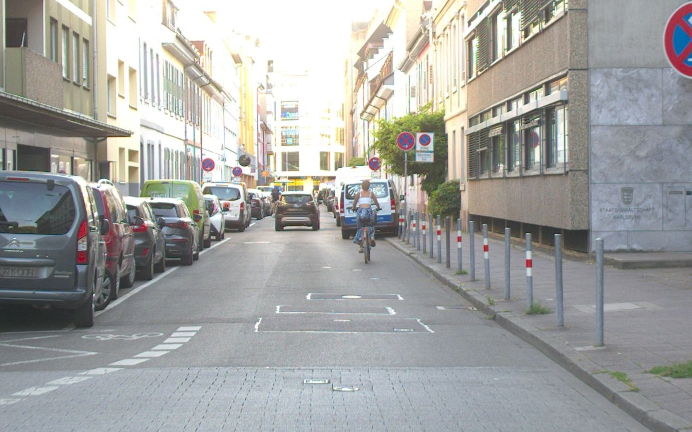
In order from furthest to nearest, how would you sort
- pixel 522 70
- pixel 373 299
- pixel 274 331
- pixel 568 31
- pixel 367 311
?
pixel 522 70 > pixel 568 31 > pixel 373 299 > pixel 367 311 > pixel 274 331

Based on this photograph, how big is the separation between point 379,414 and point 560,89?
77.6 ft

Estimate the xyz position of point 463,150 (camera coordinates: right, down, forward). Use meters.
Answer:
(4.32, -2.37, 58.72)

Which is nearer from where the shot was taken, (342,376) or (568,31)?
(342,376)

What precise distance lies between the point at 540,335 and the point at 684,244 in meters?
14.5

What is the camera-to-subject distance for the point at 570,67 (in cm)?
3233

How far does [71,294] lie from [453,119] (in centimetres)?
4349

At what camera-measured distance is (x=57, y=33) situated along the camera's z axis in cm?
3957

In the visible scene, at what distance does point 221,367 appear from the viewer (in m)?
14.2

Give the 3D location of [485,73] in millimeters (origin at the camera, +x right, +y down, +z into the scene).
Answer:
(4464, -4518, 51204)

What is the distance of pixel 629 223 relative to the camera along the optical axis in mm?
30507

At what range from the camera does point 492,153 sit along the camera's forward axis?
47.9 meters

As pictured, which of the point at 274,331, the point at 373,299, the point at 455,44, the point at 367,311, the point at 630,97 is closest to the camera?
the point at 274,331

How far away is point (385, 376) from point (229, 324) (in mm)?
5232

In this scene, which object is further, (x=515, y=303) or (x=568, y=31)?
(x=568, y=31)

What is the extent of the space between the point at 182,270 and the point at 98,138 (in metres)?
15.7

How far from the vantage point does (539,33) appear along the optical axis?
123ft

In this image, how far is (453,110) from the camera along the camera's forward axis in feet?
200

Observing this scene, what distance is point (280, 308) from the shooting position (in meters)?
20.8

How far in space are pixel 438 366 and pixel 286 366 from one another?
1.36m

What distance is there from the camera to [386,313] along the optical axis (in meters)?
20.3

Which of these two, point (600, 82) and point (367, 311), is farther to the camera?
point (600, 82)

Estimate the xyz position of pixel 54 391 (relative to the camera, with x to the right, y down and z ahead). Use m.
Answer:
(-2.27, 1.37, 12.55)
